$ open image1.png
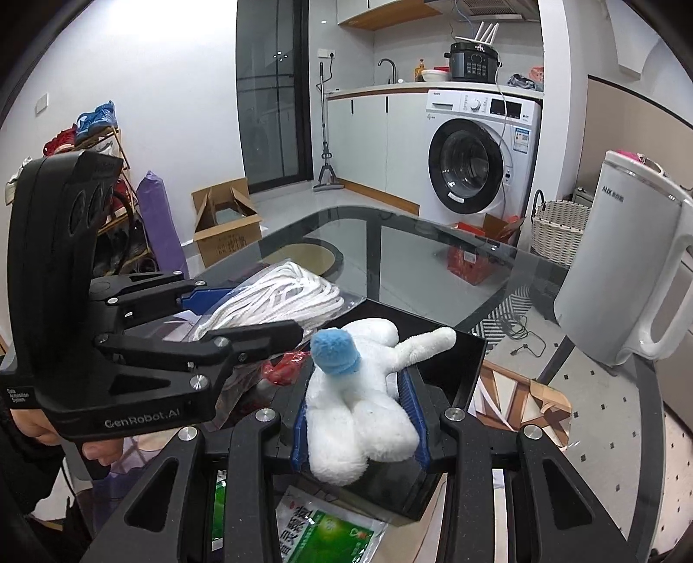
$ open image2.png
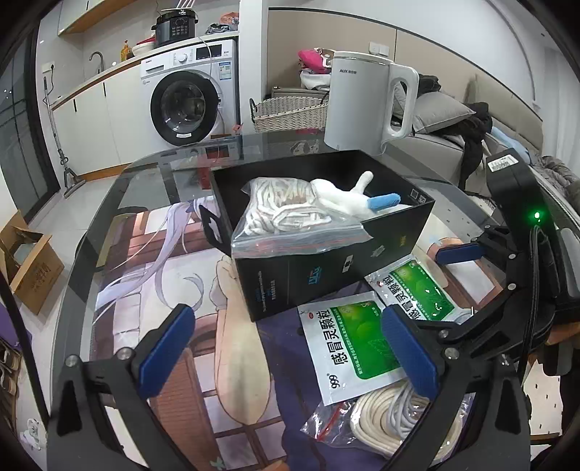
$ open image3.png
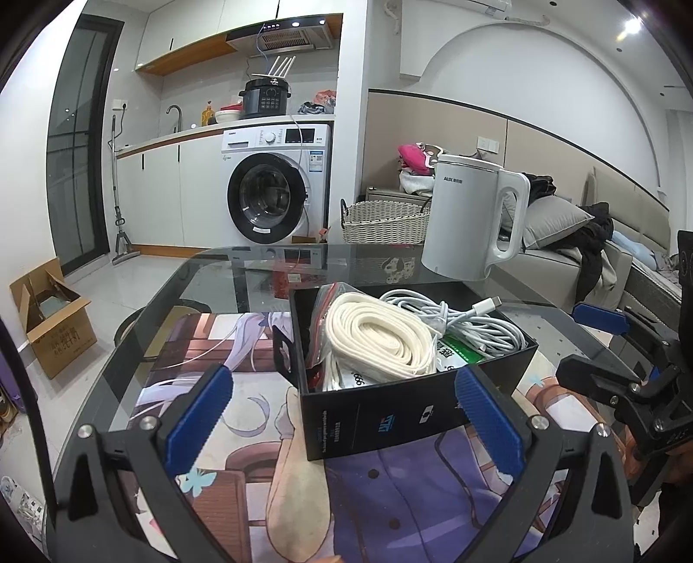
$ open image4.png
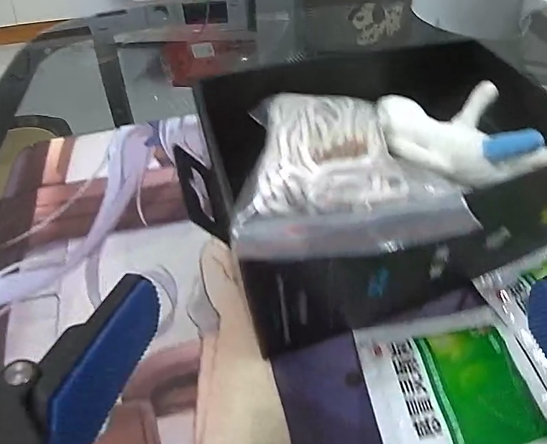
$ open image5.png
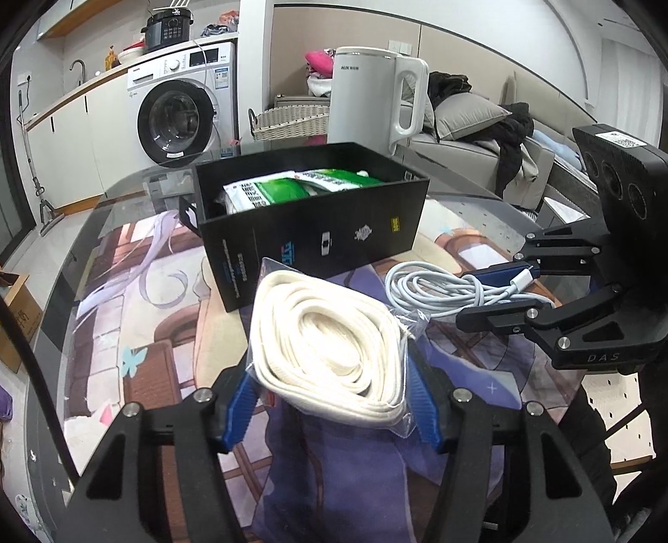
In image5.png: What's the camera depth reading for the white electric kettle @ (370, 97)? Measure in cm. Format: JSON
{"estimate_cm": 40.0}
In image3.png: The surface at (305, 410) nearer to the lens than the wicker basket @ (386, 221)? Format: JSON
{"estimate": true}
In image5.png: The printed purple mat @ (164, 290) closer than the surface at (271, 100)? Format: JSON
{"estimate": true}
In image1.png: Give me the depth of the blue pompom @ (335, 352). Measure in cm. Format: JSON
{"estimate_cm": 8.6}
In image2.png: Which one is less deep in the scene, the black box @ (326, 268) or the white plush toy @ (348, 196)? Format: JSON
{"estimate": "black box"}
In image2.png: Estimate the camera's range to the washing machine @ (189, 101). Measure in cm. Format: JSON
{"estimate_cm": 112.3}
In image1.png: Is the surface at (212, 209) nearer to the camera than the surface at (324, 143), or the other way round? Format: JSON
{"estimate": "surface at (212, 209)"}
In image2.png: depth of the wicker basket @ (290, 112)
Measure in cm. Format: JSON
{"estimate_cm": 92.7}
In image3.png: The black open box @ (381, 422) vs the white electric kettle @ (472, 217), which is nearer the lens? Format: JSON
{"estimate": "black open box"}
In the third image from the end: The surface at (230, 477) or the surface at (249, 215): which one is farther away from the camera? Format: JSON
{"estimate": "surface at (249, 215)"}
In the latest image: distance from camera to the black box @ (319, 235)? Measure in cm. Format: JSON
{"estimate_cm": 17.7}
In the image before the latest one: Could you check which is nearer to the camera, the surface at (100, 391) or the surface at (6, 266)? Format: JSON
{"estimate": "surface at (100, 391)"}
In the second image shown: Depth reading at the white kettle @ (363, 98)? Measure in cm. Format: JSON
{"estimate_cm": 35.4}
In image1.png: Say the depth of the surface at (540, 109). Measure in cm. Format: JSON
{"estimate_cm": 70.8}
